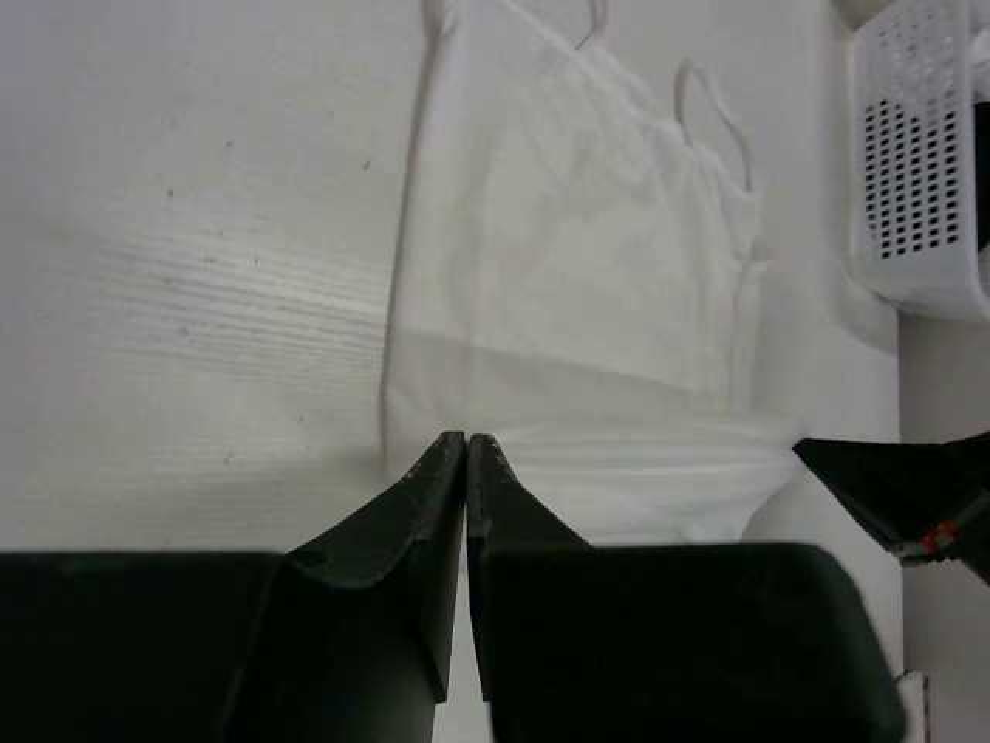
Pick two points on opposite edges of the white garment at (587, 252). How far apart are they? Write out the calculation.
Actual span ≈ 22.9 cm
Opposite edges: (587, 41), (587, 440)
Span in pixels = 440 - 41 = 399 px
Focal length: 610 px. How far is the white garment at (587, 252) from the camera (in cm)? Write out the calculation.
Distance = focal length · actual span / span in pixels = 610 · 22.9 / 399 = 35.0 cm
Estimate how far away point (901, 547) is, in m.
0.360
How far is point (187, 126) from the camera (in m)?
0.203
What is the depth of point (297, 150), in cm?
22.8
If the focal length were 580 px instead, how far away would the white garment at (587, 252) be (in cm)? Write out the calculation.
Distance = focal length · actual span / span in pixels = 580 · 22.9 / 399 = 33.3 cm
